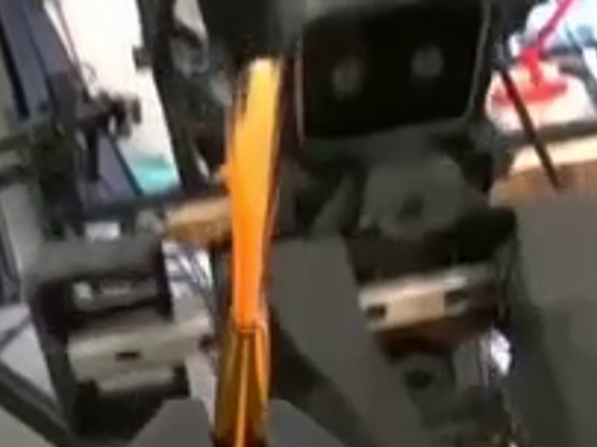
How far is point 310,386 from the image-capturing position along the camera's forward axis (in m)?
0.20

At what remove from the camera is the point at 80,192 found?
190.8 cm

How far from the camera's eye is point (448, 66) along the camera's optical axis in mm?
230

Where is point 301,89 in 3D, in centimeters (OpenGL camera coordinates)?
(0.0, 3.1, -22.7)

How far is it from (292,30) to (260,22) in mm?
52

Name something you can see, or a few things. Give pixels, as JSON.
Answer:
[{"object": "orange handle", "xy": [245, 269]}]

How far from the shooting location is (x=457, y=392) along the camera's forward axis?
255 mm

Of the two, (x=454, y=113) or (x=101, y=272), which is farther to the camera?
(x=454, y=113)

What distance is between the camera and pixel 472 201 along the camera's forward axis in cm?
23.7

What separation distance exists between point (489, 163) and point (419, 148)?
1.7 cm

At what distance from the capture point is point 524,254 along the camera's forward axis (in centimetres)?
21.4

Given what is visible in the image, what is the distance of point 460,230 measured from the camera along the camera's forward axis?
0.24 meters

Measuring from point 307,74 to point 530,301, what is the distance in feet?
0.23

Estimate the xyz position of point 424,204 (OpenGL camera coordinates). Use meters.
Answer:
(0.029, 0.004, -0.236)

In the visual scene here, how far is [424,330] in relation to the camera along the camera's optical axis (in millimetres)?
240

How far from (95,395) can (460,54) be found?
12.0 cm

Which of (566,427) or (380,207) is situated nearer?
(566,427)
